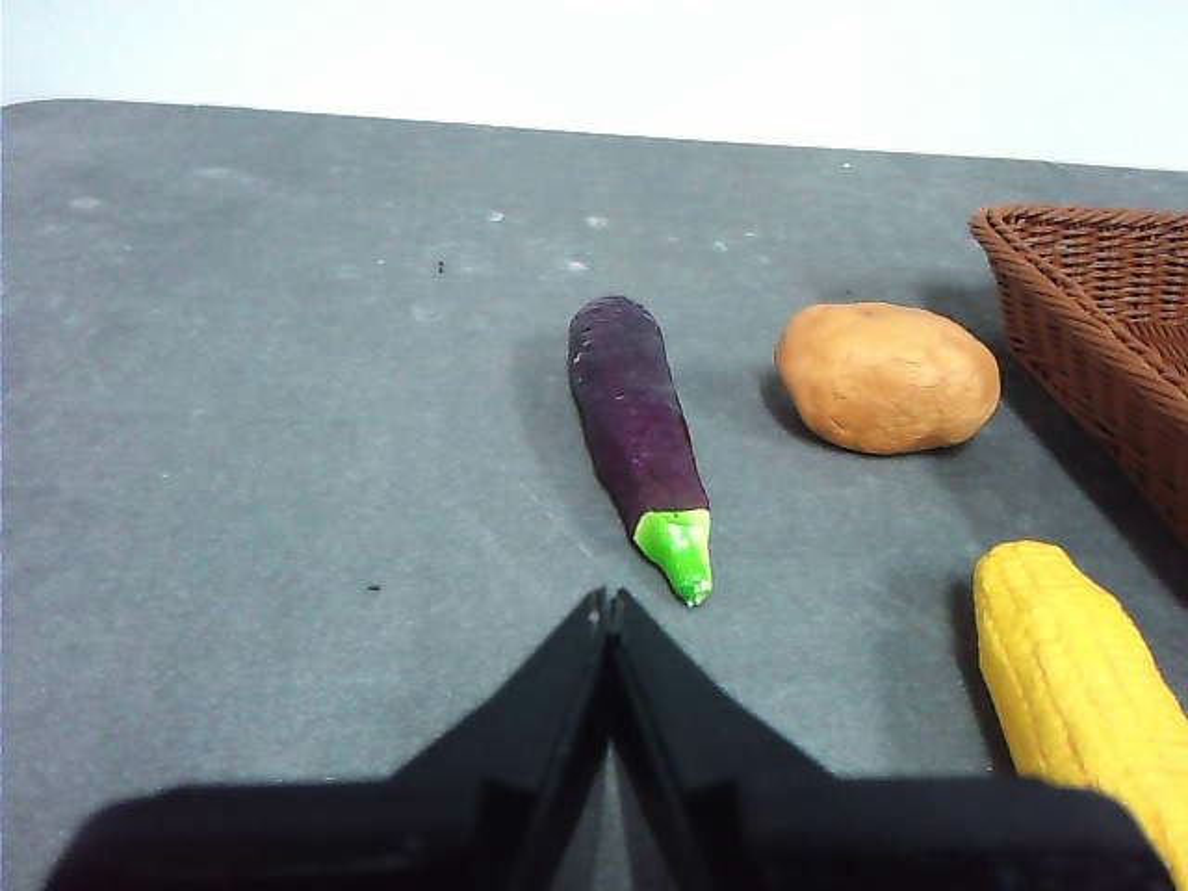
The width across the eggplant works out to 3.8 centimeters.
Going straight from the potato @ (884, 377) to the corn @ (1083, 697) covers 14.8 centimeters.
The estimated depth of the eggplant from the camera is 31.0 centimeters.
The potato and the corn differ in depth, and the closer of them is the corn.
